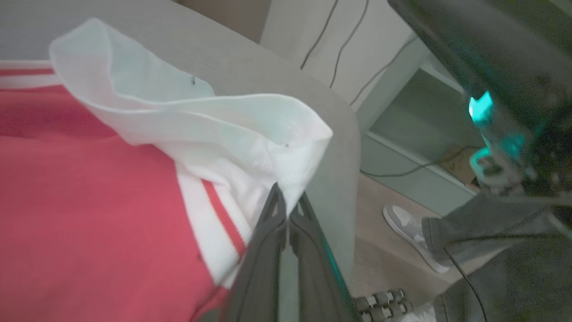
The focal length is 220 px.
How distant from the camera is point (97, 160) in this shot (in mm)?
137

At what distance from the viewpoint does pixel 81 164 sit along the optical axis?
13.1 centimetres

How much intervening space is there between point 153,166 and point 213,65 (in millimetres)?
201

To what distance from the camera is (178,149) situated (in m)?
0.140

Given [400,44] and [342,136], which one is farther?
[400,44]

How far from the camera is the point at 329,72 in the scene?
0.894 m

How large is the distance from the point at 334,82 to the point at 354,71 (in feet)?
0.284

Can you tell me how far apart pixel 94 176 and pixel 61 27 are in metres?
0.231

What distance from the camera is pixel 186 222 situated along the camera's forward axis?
0.131 metres

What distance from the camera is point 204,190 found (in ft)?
0.476

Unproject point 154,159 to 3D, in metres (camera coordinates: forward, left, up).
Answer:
(0.151, 0.092, 0.008)

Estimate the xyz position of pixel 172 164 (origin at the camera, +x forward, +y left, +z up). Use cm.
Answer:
(15.3, 8.0, 0.4)

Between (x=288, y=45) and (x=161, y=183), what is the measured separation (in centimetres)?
88.4

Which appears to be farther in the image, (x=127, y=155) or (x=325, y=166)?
(x=325, y=166)

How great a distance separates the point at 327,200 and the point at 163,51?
0.266 m

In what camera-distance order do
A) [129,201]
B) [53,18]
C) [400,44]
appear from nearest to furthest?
[129,201]
[53,18]
[400,44]

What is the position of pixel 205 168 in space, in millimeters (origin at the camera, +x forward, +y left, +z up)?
(144, 53, 2)

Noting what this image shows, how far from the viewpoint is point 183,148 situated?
139 mm

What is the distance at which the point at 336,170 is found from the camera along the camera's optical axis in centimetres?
26.1

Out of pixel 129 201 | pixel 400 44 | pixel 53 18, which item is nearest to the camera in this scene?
pixel 129 201

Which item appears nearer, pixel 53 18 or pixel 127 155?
pixel 127 155

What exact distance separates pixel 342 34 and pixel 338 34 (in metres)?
0.013

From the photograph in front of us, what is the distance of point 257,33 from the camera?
2.441 ft
